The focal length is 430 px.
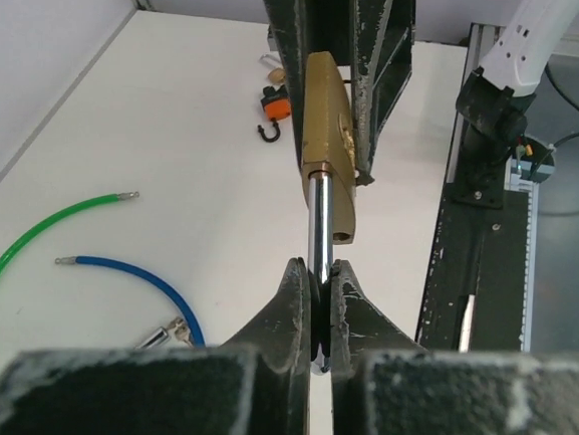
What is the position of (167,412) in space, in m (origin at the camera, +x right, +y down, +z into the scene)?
(-0.009, 0.014, 0.032)

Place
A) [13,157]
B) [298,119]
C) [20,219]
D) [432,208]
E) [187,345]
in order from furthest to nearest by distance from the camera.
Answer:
[13,157] → [20,219] → [432,208] → [187,345] → [298,119]

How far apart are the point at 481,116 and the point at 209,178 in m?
0.411

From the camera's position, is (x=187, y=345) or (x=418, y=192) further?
(x=418, y=192)

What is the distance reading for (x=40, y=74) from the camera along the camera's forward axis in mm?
819

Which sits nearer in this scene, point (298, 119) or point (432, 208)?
point (298, 119)

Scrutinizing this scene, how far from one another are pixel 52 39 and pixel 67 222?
373 millimetres

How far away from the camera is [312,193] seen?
14.3cm

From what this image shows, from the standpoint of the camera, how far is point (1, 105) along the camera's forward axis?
76.2cm

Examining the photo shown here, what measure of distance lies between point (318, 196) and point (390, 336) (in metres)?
0.068

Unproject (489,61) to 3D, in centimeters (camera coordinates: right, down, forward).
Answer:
(24.2, -18.8, 50.0)

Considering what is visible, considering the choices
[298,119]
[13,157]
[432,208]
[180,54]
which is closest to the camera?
[298,119]

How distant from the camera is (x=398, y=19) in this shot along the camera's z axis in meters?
0.195

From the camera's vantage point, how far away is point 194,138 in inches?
29.34

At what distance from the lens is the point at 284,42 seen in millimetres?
181

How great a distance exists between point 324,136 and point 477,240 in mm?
487

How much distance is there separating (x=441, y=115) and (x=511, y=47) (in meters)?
0.220

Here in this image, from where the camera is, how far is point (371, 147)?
0.183 metres

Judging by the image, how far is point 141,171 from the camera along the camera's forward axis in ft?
2.378

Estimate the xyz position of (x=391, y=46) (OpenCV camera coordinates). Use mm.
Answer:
(47, -77, 192)

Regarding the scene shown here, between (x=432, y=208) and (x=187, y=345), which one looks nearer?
(x=187, y=345)

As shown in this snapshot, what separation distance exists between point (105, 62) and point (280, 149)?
0.444 metres

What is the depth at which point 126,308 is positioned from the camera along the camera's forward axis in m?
0.600
